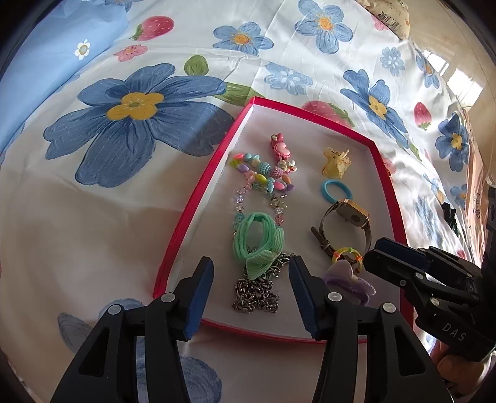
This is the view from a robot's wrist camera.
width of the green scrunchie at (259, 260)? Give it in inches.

About 1.5 in across.

